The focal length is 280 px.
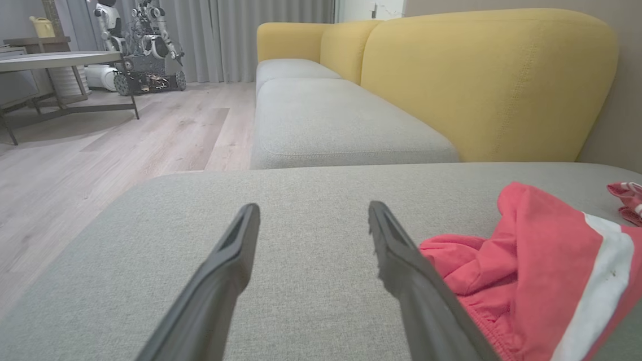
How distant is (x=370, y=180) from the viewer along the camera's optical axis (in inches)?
18.35

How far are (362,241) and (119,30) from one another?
12.464 ft

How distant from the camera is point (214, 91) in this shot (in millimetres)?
2981

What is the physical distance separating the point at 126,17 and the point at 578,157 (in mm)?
4143

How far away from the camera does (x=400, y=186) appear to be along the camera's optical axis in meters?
0.445

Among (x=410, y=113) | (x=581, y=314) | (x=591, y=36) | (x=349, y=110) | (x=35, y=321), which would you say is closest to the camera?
(x=581, y=314)

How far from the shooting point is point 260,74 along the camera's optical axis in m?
2.010

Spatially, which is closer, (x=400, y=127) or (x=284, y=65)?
(x=400, y=127)

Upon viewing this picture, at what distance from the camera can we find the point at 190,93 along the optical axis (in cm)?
288.8

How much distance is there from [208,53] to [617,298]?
3946 millimetres

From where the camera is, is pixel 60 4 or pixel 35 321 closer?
pixel 35 321

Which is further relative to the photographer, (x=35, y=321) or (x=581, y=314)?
(x=35, y=321)

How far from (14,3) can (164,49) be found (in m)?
1.219

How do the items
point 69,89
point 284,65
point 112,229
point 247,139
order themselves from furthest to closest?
1. point 69,89
2. point 284,65
3. point 247,139
4. point 112,229

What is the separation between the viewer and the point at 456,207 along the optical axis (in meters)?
0.389

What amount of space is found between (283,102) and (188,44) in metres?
3.040

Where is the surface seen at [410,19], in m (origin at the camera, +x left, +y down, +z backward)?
(-0.383, -0.690, -1.191)

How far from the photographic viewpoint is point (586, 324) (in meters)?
0.188

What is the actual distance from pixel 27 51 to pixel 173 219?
282.6cm

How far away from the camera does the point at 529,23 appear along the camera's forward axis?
632 mm

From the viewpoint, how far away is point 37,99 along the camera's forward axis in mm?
2009

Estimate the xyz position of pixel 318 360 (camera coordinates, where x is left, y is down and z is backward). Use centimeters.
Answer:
(0.2, 14.1, -21.0)

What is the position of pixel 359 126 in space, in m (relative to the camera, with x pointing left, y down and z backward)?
(-0.108, -0.151, -0.780)
